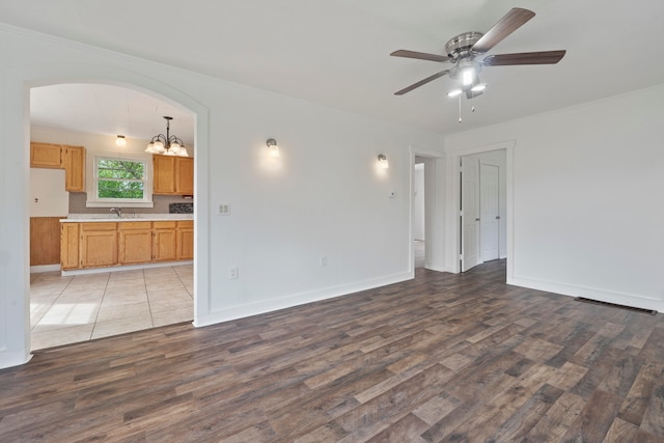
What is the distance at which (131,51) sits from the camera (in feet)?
8.11

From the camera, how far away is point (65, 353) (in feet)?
7.70

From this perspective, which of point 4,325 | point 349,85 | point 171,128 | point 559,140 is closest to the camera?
point 4,325

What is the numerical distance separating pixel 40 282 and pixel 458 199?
23.5ft

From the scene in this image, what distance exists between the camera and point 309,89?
3.25m

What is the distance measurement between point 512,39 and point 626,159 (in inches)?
101

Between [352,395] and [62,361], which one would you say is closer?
[352,395]

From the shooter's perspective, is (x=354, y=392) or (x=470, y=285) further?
(x=470, y=285)

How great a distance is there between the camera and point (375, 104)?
12.1ft

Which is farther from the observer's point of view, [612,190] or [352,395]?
[612,190]

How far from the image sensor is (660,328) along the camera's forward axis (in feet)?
9.23

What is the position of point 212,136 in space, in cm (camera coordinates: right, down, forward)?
(-126, -89, 295)

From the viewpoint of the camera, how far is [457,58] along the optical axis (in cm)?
222

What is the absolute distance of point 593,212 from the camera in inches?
145

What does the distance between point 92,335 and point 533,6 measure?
4507 millimetres

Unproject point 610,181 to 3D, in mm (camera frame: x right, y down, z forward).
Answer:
(3523, -512, 3547)

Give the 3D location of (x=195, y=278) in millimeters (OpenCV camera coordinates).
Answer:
(-1411, 590, 2900)

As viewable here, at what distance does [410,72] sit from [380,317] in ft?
8.51

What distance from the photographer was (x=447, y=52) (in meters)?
2.39

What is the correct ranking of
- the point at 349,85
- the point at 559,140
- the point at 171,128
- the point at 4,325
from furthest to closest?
the point at 171,128 → the point at 559,140 → the point at 349,85 → the point at 4,325

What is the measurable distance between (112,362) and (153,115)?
12.0ft

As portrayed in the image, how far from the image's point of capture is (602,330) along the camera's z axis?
2.77 m

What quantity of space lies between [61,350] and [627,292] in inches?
238
